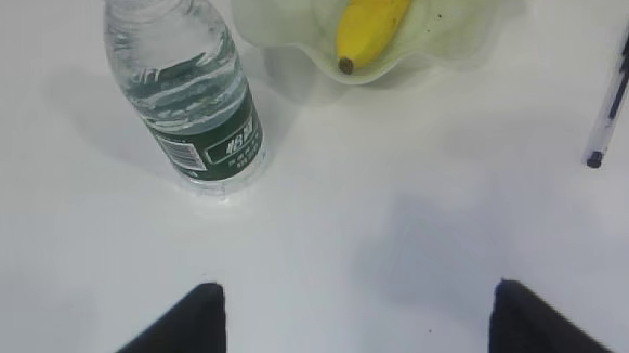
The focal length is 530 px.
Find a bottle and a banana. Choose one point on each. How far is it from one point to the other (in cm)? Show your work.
Bottle: pixel (171, 55), depth ≈ 23.3 cm
Banana: pixel (374, 13), depth ≈ 36.1 cm
Gap across the image ≈ 11.1 cm
Depth gap = 36.1 - 23.3 = 12.8 cm
Distance = √(gap across the image² + depth gap²) = √(11.1² + 12.8²) = 16.9 cm
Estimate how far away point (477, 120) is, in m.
0.369
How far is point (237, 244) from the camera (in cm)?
32.9
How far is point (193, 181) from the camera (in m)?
0.326
